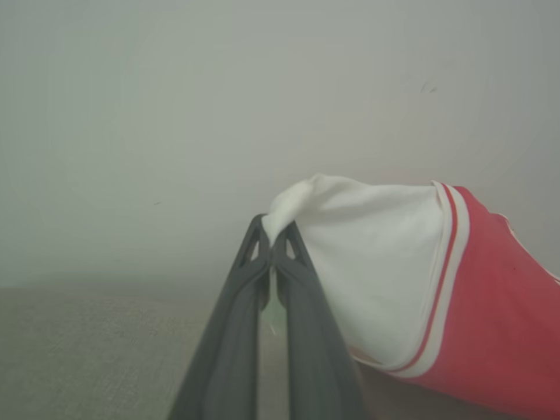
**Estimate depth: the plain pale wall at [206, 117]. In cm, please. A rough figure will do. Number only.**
35

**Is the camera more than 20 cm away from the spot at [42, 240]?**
Yep.

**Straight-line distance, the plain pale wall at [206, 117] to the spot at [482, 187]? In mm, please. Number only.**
374

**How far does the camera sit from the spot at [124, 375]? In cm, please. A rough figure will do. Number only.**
24

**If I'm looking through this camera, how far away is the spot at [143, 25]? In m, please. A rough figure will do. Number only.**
0.32

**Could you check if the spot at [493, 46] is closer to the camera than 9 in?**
Nope.

